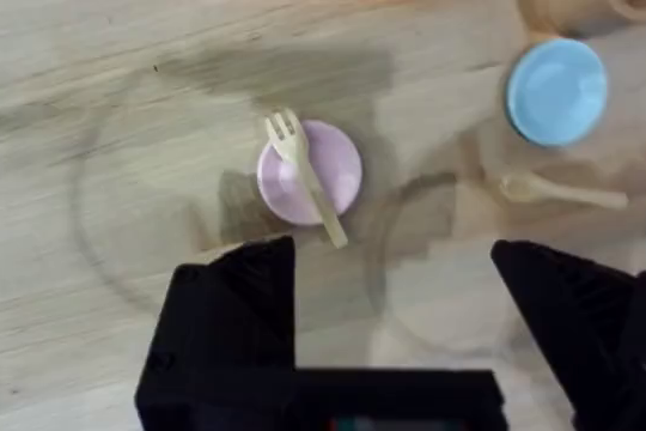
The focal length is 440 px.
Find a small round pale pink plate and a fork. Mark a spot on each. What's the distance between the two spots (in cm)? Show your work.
Small round pale pink plate: pixel (333, 155), depth ≈ 33.1 cm
Fork: pixel (288, 138), depth ≈ 31.5 cm
Offset across the image ≈ 3.5 cm
Depth offset = 33.1 − 31.5 = 1.6 cm
Straight-line distance = √(offset across the image² + depth offset²) = √(3.5² + 1.6²) = 3.8 cm
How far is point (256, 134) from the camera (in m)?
0.330
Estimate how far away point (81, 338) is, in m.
0.350
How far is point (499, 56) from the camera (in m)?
0.334
